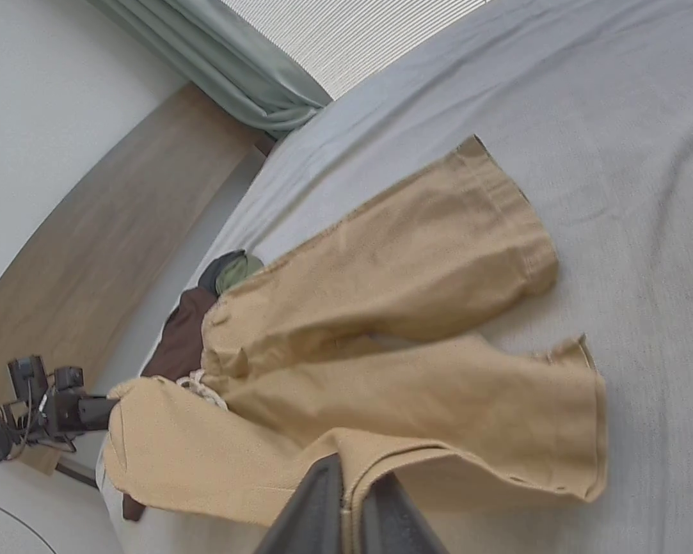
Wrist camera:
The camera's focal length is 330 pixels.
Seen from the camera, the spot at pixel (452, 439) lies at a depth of 16.5 centimetres.
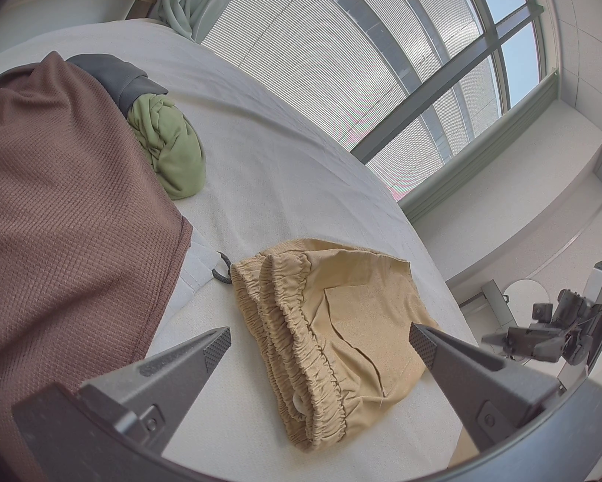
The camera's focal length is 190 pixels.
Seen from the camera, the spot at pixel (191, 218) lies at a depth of 17.1 centimetres.
